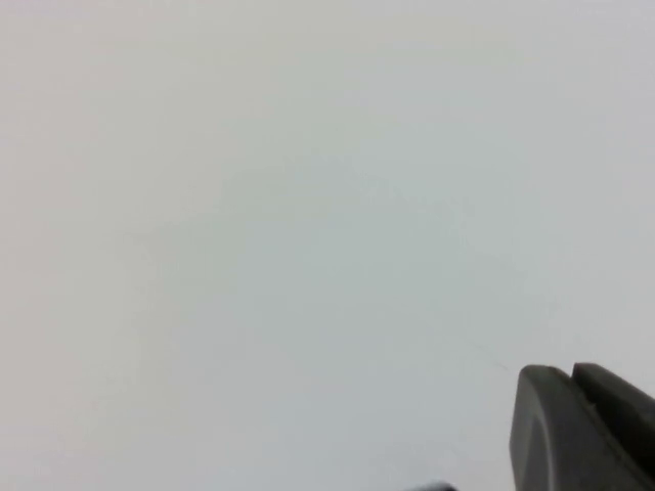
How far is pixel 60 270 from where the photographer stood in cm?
55.0

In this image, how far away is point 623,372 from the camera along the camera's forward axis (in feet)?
2.138

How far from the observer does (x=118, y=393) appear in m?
0.580

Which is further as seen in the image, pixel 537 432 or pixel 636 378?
pixel 636 378

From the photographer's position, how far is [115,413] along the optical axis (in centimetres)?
58.4

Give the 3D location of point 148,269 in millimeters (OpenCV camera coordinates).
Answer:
(-158, 14, 560)

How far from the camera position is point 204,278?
1.868 ft

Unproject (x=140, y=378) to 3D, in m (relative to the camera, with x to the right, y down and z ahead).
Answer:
(-0.171, 0.117, 0.580)

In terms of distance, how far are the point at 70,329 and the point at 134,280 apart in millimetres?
72

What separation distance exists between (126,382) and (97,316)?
68 mm

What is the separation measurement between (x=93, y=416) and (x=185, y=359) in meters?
0.099

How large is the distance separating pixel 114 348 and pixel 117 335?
13 millimetres

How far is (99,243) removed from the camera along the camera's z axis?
1.811 feet

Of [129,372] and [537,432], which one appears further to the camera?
[129,372]

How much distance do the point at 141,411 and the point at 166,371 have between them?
46 mm

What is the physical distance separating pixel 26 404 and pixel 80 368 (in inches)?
2.28

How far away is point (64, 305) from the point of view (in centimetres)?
55.6

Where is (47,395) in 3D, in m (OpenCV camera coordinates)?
(-0.252, 0.129, 0.568)

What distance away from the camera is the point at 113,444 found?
0.592 metres

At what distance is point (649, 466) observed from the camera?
0.283ft
